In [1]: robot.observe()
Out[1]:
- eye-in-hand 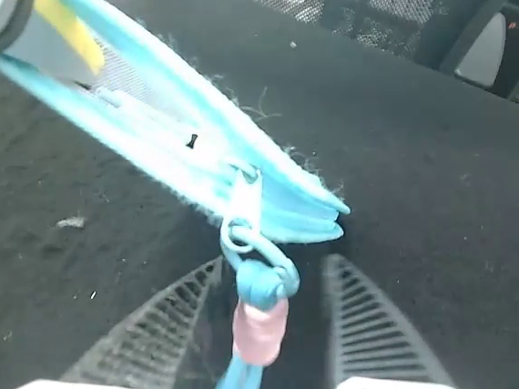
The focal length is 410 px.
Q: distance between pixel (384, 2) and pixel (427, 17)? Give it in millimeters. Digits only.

50

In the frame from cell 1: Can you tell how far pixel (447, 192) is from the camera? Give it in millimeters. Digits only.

315

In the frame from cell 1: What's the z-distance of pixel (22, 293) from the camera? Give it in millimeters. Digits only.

236

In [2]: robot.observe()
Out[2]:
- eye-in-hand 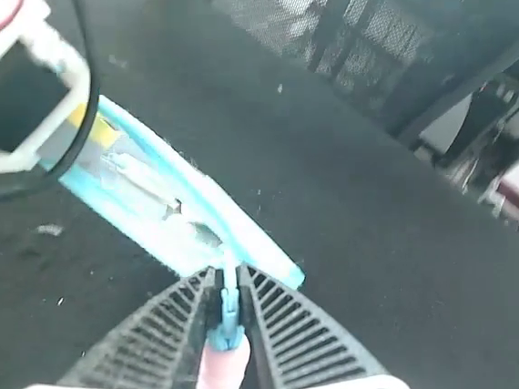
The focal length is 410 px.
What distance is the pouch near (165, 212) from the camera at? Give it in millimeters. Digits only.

167

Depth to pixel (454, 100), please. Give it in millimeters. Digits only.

471

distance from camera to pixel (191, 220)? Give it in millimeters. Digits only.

160

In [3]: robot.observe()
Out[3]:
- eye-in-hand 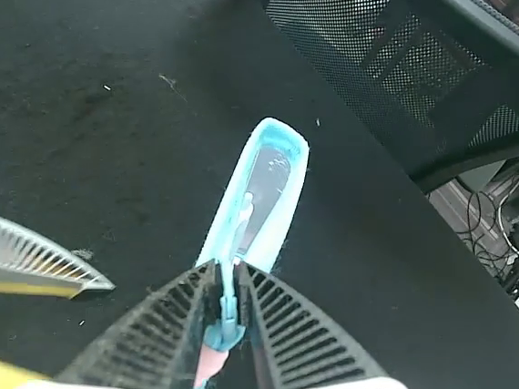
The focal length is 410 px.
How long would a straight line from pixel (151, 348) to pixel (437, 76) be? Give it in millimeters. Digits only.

449

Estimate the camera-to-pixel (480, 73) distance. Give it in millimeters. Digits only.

407

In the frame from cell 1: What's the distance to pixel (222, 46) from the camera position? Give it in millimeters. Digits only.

420

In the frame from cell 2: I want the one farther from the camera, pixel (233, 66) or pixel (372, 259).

pixel (233, 66)

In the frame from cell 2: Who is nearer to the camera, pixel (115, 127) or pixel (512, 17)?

pixel (115, 127)

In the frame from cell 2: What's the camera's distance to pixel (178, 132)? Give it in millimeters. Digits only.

388

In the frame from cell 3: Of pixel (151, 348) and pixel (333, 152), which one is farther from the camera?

pixel (333, 152)

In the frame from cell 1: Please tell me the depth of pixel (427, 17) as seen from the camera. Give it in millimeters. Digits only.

450

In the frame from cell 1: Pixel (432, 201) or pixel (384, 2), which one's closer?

pixel (432, 201)

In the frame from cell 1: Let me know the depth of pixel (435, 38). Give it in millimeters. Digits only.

461

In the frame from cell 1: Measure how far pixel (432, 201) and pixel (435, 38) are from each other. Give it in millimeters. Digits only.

243

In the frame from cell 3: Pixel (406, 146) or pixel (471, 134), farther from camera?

pixel (406, 146)

